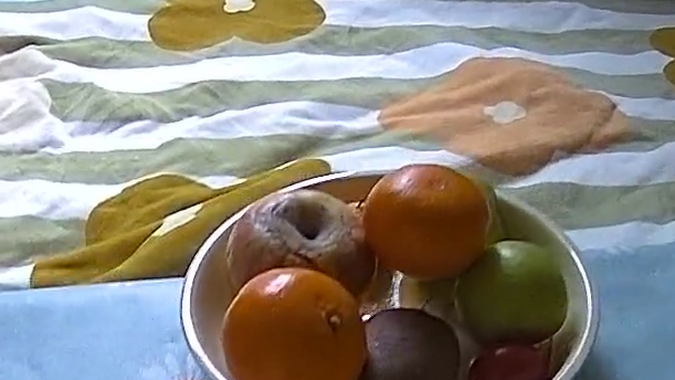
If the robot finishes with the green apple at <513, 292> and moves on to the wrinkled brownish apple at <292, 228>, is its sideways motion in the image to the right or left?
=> left
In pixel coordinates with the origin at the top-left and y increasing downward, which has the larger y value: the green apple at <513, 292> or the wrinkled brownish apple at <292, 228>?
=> the green apple
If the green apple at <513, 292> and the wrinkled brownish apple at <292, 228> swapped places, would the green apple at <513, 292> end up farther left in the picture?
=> yes
